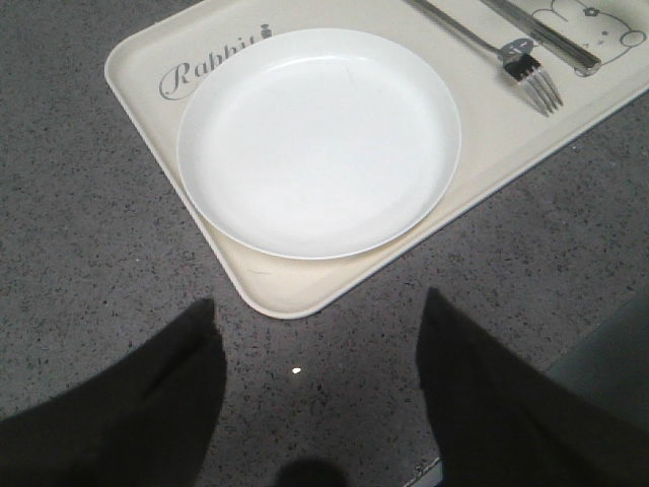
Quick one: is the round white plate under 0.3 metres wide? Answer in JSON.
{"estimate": true}
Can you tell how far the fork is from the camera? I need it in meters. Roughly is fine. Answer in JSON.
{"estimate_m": 0.34}
